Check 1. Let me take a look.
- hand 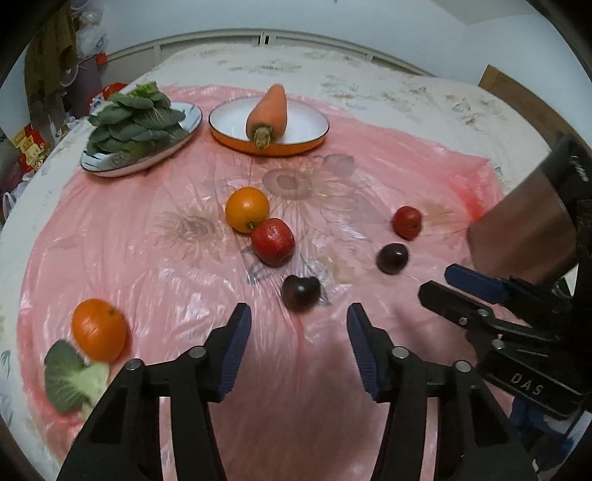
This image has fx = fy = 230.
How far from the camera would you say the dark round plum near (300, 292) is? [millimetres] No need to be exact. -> 151 mm.
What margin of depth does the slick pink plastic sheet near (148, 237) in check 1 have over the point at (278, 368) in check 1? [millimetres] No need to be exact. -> 30 mm.
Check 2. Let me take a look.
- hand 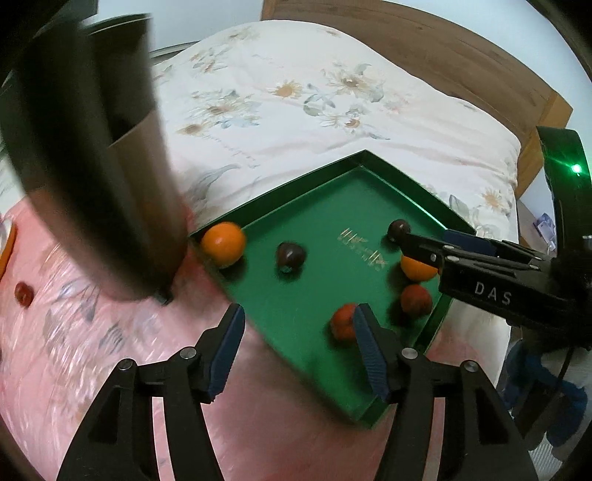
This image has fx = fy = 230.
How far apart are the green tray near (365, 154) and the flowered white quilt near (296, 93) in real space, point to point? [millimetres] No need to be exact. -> 292 mm.
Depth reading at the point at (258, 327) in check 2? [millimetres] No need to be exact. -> 160 mm.
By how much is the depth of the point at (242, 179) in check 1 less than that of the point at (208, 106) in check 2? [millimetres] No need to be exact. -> 188 mm.
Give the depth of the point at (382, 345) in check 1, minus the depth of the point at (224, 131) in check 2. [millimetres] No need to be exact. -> -262 mm.
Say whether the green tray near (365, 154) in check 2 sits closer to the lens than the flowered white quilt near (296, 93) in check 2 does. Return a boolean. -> True
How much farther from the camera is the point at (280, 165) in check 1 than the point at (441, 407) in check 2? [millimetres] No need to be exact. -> 102 mm.
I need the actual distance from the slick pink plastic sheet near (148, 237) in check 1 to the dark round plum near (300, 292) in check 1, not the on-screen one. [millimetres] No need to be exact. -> 134 mm.
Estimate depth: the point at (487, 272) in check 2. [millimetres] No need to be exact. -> 79 mm.
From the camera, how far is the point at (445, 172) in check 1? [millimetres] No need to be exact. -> 305 mm.
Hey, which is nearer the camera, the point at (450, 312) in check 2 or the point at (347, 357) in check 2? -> The point at (347, 357) in check 2.
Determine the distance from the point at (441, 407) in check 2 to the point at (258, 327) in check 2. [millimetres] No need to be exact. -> 189 mm.
